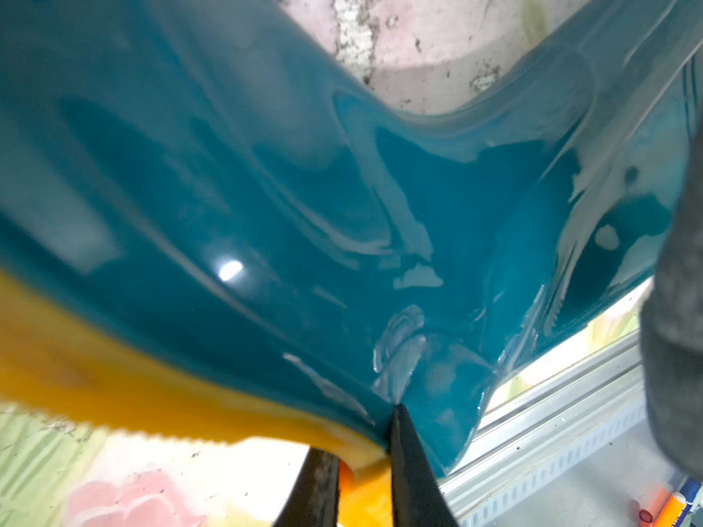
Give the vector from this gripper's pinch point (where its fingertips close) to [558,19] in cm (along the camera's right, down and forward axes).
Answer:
(8.7, -14.9, 2.8)

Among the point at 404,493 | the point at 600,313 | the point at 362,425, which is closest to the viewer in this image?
the point at 404,493

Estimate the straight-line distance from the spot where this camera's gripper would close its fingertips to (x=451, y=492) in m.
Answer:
0.192

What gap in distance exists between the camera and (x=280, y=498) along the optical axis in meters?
0.173

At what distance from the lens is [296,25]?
9.4 cm

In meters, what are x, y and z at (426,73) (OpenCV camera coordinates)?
(0.030, -0.071, 0.115)

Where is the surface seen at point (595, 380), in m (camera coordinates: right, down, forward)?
(0.214, 0.096, 0.252)

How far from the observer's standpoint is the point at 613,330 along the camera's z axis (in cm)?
23.5

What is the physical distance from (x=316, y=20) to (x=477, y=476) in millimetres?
293

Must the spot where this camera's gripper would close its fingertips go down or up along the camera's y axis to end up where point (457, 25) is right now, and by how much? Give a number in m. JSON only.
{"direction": "up", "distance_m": 0.135}

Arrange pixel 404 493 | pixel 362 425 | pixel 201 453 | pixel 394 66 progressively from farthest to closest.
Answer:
pixel 201 453 > pixel 394 66 > pixel 362 425 > pixel 404 493

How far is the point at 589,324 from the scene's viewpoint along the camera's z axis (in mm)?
219

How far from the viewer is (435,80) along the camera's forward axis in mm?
117

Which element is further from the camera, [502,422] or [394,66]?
[502,422]

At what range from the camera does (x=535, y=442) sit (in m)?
0.247

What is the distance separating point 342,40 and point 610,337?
28.8 cm

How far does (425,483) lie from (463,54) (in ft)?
0.450

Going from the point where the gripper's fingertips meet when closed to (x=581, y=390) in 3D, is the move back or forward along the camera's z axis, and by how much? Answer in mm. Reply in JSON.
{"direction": "forward", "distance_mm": 153}

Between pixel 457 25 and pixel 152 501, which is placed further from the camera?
pixel 152 501

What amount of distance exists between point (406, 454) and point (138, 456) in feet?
0.426

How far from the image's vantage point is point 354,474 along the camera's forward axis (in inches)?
2.91

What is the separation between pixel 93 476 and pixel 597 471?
436 millimetres

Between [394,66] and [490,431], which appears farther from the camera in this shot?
[490,431]

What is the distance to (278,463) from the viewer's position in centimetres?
16.3

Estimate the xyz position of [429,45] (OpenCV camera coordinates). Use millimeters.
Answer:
(30, -79, 111)

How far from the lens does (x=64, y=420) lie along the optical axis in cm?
11.8

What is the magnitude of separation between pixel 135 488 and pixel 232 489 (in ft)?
0.140
